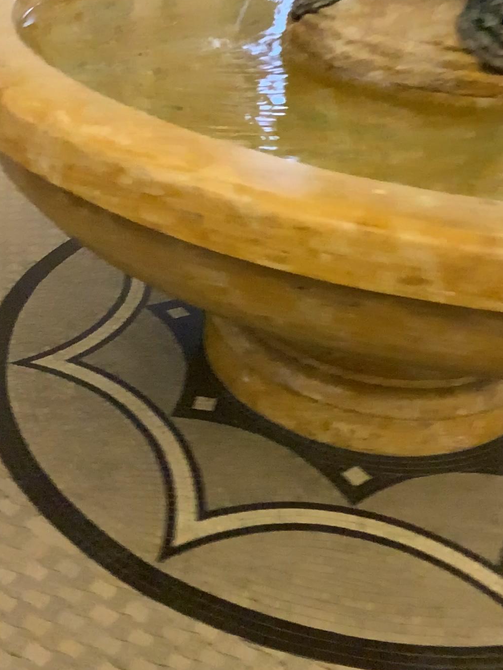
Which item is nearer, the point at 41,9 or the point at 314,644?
the point at 314,644

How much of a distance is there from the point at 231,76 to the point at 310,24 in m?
0.19

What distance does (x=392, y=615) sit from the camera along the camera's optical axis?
4.55ft

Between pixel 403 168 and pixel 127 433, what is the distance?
0.81 metres

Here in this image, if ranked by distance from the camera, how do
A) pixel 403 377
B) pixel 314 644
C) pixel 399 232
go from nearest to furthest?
pixel 399 232 → pixel 314 644 → pixel 403 377

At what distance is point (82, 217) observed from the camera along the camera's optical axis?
1.19 metres

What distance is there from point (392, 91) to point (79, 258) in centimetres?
120

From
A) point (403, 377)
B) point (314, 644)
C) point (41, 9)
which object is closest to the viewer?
point (314, 644)

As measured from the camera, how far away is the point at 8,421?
1715mm

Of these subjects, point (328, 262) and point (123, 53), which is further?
point (123, 53)

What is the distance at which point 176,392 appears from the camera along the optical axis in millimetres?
1860

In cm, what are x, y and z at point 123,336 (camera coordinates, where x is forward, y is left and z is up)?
(204, 33, 0)

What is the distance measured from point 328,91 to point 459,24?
0.91 feet

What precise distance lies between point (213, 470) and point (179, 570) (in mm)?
278

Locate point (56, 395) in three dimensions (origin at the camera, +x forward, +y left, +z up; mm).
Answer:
(1808, 443, -140)

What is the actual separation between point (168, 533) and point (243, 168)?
0.81m

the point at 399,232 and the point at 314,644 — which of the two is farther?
the point at 314,644

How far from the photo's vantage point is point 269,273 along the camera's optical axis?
1.01 metres

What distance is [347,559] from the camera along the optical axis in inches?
58.7

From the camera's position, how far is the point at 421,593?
56.5 inches

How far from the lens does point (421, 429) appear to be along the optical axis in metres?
1.73

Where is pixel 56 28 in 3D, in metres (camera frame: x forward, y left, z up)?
(1.77, 0.43, 0.68)

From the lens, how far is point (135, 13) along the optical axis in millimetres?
1909
